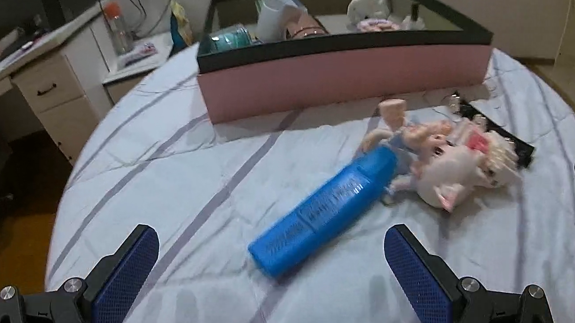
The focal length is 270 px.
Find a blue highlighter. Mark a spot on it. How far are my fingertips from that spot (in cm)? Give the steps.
Where the fingertips would meet: at (268, 219), depth ≈ 13.1 cm
Blue highlighter: at (345, 197), depth ≈ 13.5 cm
Ahead = object depth - fingertip depth = 13.5 - 13.1 = 0.4 cm
Right of the fingertips ≈ 4.0 cm
Down from the fingertips ≈ -1.0 cm
Straight-line distance = √(ahead² + right² + down²) = √(0.4² + 4.0² + (-1.0)²) = 4.1 cm
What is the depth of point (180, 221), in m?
0.147
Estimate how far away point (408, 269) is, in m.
0.083
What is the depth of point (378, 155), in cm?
15.0
